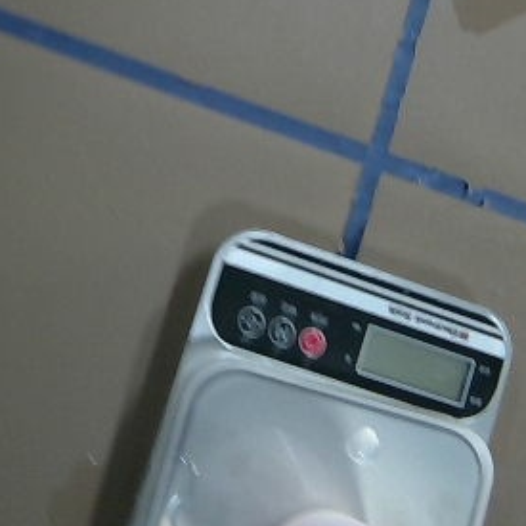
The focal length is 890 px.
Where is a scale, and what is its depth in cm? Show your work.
Position in the image: (339, 385)
Opposite edges: (169, 401), (485, 497)
Apparent span = sqrt((485 - 169)**2 + (497 - 401)**2) = 330 px
Physical span ~ 14.8 cm
Depth = focal length * physical span / apparent span = 890 * 14.8 / 330 = 39.9 cm
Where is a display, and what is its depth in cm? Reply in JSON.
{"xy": [398, 358], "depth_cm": 39.8}
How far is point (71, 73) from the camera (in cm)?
39.4
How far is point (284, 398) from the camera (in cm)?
37.3
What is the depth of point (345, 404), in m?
0.38
